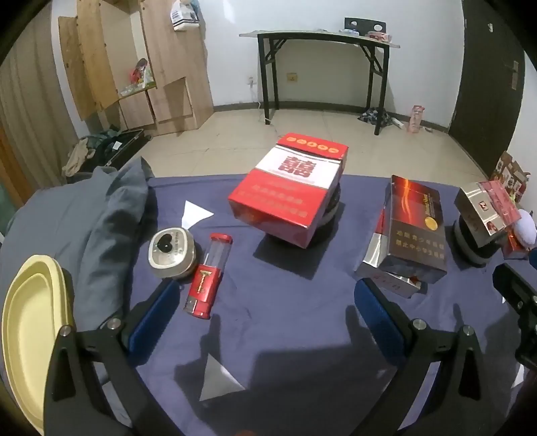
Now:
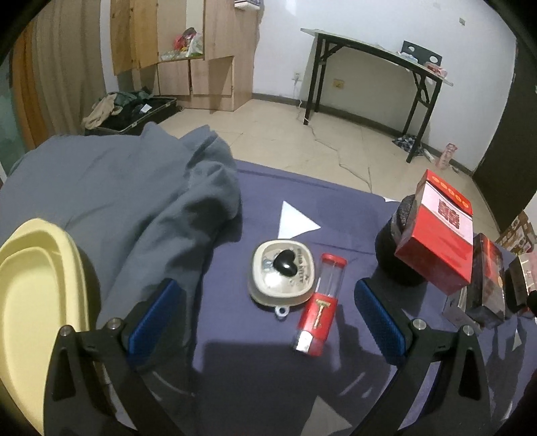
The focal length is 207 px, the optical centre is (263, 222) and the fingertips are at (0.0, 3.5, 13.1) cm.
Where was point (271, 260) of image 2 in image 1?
[156, 244]
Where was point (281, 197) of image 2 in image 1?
[186, 198]
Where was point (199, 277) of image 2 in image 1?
[127, 267]
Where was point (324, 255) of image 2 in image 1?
[211, 234]
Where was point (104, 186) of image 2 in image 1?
[73, 221]
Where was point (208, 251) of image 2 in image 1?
[133, 248]
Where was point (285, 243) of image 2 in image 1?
[169, 230]
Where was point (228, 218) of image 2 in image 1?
[136, 222]
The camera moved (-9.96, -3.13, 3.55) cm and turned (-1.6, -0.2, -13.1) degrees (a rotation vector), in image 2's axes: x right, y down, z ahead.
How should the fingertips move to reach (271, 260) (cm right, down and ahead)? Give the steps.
In image 1: (156, 244)
Lens distortion: too large to triangulate
Estimated depth ≈ 13.1 cm
Right of the camera = (x − centre x) × depth / focal length = (271 − 263) × 13.1 / 207 = 0.5 cm
Down from the camera = (y − centre y) × depth / focal length = (260 − 222) × 13.1 / 207 = 2.4 cm
Offset = (right, down, depth) − fingertips = (0.5, 2.4, 13.1) − (0.0, 3.5, 13.1) = (0.5, -1.1, 0.0) cm
Between the fingers? yes
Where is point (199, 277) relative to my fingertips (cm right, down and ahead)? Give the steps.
In image 1: (127, 267)
Lens distortion: too large to triangulate
Estimated depth ≈ 13.9 cm
Right of the camera ≈ -4.6 cm
Down from the camera ≈ 4.0 cm
Offset = (right, down, depth) − fingertips = (-4.6, 4.0, 13.9) − (0.0, 3.5, 13.1) = (-4.6, 0.5, 0.8) cm
Between the fingers? maybe
